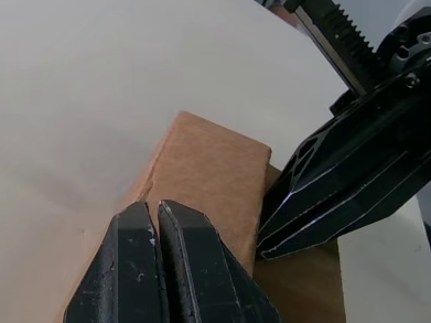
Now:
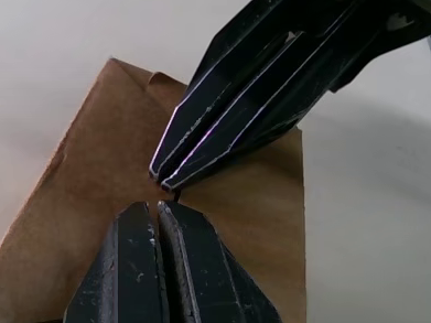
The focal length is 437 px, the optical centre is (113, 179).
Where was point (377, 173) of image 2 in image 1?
[367, 257]
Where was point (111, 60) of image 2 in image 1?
[183, 112]
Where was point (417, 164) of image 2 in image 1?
[399, 256]
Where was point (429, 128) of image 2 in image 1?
[409, 226]
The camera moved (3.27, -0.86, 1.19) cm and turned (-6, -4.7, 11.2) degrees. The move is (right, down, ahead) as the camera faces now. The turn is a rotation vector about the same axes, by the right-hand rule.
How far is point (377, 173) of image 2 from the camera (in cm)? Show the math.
Same point in image 1: (367, 257)
Lens distortion: small
Corrected for the turn = (367, 257) rotated by (6, 4.7, -11.2) degrees = (422, 157)
Shift in x = 422 - 377 = 45 px
Pixels from centre = 422 - 113 = 309 px
Depth = (focal length * move right - pixels from centre * move ahead) / shift = (437 * 3.27 - 309 * 1.19) / 45 = (1428.99 - 367.71) / 45 = 1061.28 / 45 = 23.6 cm
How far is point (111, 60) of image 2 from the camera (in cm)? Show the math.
Same point in image 1: (183, 112)
Lens distortion: small
Corrected for the turn = (183, 112) rotated by (6, 4.7, -11.2) degrees = (203, 47)
Shift in x = 203 - 111 = 92 px
Pixels from centre = 203 - 113 = 90 px
Depth = (focal length * move right - pixels from centre * move ahead) / shift = (437 * 3.27 - 90 * 1.19) / 92 = (1428.99 - 107.1) / 92 = 1321.89 / 92 = 14.4 cm
